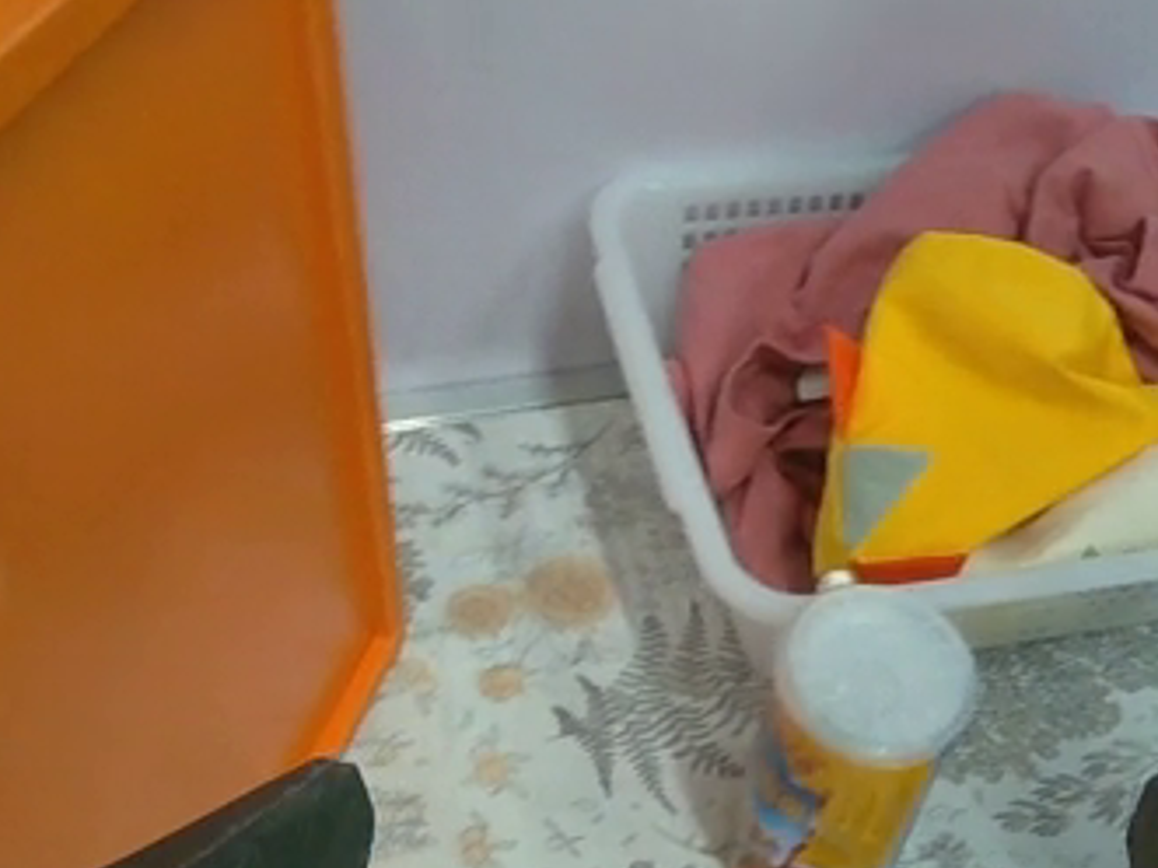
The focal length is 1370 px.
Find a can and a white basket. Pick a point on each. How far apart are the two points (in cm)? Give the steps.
Can: at (872, 701), depth ≈ 43.4 cm
White basket: at (655, 218), depth ≈ 63.4 cm
Difference in the image plane ≈ 23.1 cm
Depth difference = 63.4 - 43.4 = 20.0 cm
Straight-line distance = sqrt(difference in the image plane^2 + depth difference^2) = sqrt(23.1^2 + 20.0^2) = 30.6 cm
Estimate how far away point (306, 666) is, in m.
0.500
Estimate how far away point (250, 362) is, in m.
0.379
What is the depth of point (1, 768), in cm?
31.6
